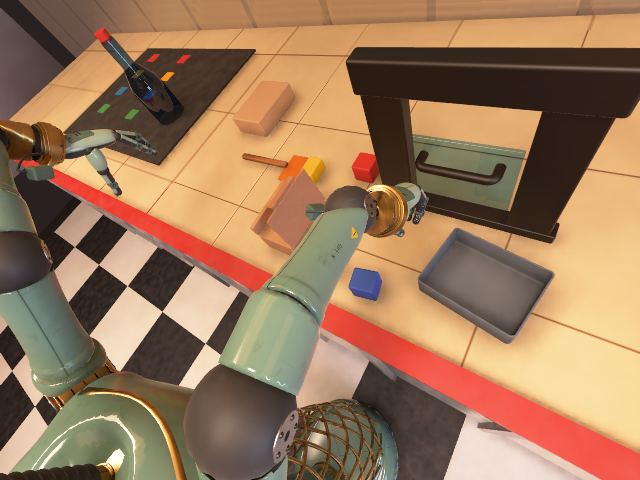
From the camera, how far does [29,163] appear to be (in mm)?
1427

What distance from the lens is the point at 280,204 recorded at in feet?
1.996

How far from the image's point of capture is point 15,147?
0.450 metres

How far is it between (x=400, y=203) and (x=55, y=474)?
1.437 feet

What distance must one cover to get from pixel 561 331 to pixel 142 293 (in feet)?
7.823

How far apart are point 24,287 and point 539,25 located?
3.980 ft

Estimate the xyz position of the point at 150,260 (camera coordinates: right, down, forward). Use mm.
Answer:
(-1271, 154, 2354)

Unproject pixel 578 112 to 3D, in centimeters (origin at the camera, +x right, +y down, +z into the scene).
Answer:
(29.0, -14.3, 35.3)

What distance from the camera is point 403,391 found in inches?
55.49

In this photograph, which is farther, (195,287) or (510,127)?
(195,287)

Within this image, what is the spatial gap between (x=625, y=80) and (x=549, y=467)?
1.398 m

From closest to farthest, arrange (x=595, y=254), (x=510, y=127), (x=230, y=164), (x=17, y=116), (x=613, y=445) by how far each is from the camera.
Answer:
(x=613, y=445) < (x=595, y=254) < (x=510, y=127) < (x=230, y=164) < (x=17, y=116)

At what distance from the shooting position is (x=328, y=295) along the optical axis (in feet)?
0.814

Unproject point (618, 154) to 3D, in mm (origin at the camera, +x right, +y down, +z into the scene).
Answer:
(575, -165, 605)

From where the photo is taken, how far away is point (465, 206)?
2.076 feet

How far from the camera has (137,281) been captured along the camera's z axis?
229.0 centimetres

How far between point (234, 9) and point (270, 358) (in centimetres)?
165.1

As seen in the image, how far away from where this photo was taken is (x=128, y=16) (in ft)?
5.977

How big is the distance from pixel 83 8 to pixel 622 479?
3031 mm

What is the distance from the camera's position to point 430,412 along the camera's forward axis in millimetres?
1339

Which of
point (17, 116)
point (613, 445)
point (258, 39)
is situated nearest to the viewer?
point (613, 445)

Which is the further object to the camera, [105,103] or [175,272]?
[175,272]

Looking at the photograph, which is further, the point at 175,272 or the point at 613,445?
the point at 175,272
